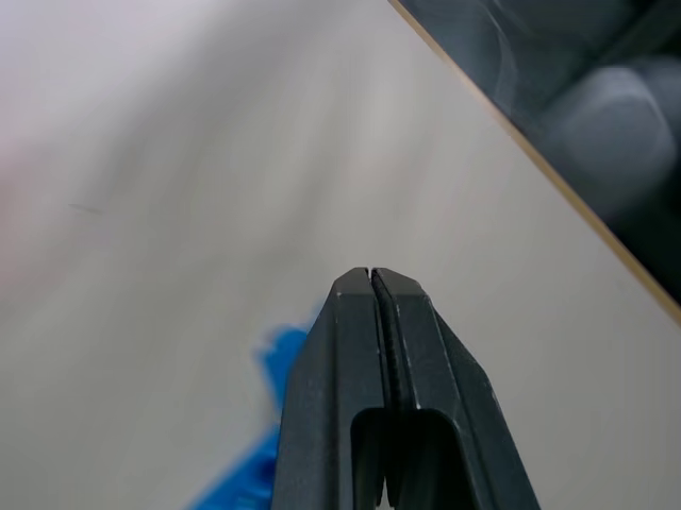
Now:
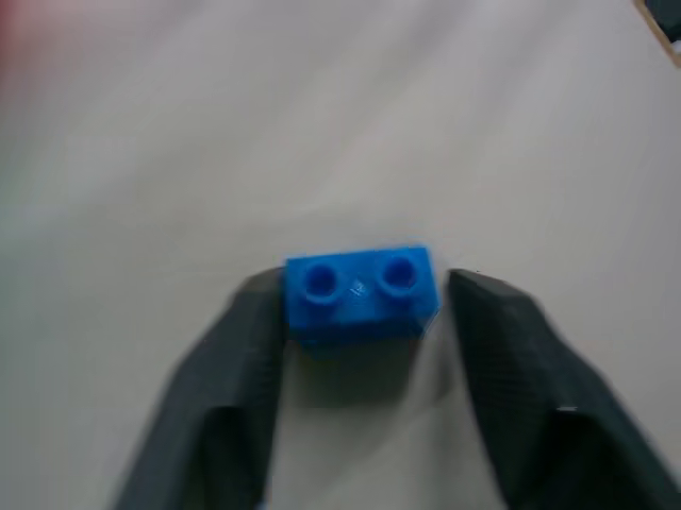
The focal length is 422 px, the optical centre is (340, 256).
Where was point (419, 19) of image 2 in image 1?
[324, 203]
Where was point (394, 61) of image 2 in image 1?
[307, 250]
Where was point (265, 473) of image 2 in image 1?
on the gripper
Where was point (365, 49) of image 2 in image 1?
[280, 242]
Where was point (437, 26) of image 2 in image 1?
[341, 207]
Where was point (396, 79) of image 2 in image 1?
[310, 268]
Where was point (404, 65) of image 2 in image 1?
[316, 253]
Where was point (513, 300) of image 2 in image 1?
on the gripper
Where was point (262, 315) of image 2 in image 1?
on the gripper
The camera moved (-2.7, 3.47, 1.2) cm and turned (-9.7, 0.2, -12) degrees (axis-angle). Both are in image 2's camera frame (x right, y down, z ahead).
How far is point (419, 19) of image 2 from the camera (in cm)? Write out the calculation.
Same point in image 1: (324, 203)
Lens distortion: small
Without the rotation = (324, 203) rotated by (9.7, -0.2, 12) degrees = (341, 126)
Disparity in y = 126 - 19 = 107 px
Pixels from centre = 126 - 256 = -130 px
Depth = (focal length × move down - pixels from centre × move ahead) / disparity = (422 × 3.47 - (-130) × 1.2) / 107 = (1464.34 - (-156)) / 107 = 1620.34 / 107 = 15.1 cm
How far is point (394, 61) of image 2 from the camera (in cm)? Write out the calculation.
Same point in image 1: (307, 250)
Lens distortion: small
Without the rotation = (307, 250) rotated by (9.7, -0.2, 12) degrees = (314, 171)
Disparity in y = 171 - 61 = 110 px
Pixels from centre = 171 - 256 = -85 px
Depth = (focal length × move down - pixels from centre × move ahead) / disparity = (422 × 3.47 - (-85) × 1.2) / 110 = (1464.34 - (-102)) / 110 = 1566.34 / 110 = 14.2 cm
